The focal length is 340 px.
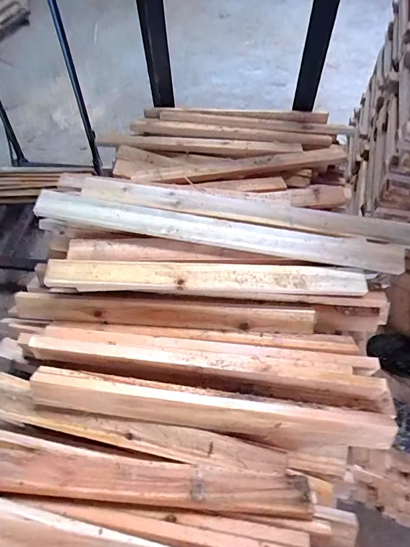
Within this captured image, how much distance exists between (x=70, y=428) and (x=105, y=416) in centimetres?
4.6

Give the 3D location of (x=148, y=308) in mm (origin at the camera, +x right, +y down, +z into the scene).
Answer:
(-94, 59, 572)

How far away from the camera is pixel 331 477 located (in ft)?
1.565

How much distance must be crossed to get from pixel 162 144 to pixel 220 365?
0.582 meters

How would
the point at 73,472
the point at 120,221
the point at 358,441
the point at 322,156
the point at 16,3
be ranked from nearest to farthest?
the point at 73,472 < the point at 358,441 < the point at 120,221 < the point at 322,156 < the point at 16,3

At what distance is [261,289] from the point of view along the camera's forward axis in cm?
54.6

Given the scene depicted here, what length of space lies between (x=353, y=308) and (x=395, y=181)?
37.4 centimetres

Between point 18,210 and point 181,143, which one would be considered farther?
point 18,210

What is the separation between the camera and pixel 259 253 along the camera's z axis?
56.5cm

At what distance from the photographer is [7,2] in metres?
1.724

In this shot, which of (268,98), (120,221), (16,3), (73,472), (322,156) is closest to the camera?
(73,472)

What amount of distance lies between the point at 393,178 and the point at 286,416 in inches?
23.72

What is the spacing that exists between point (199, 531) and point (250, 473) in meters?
0.086

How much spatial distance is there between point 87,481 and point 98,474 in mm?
13

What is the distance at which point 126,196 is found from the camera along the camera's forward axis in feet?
1.980

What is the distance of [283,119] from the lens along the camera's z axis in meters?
0.875

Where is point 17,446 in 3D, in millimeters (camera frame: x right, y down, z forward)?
(-247, 227, 453)

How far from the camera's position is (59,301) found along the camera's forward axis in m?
0.580

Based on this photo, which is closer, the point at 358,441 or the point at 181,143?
the point at 358,441

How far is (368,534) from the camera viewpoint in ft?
3.838

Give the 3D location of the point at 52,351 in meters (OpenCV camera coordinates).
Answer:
(-0.217, 0.111, 0.491)

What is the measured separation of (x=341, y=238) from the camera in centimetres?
56.0

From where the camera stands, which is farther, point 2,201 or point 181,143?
point 2,201
